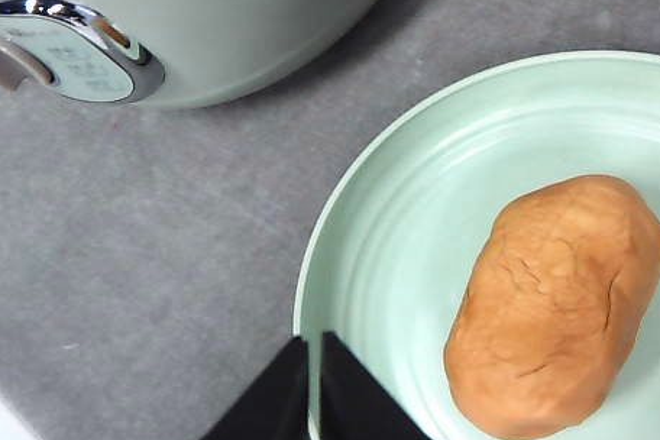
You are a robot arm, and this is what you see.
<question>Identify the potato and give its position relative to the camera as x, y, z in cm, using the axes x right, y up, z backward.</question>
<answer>(7.6, -2.1, -19.5)</answer>
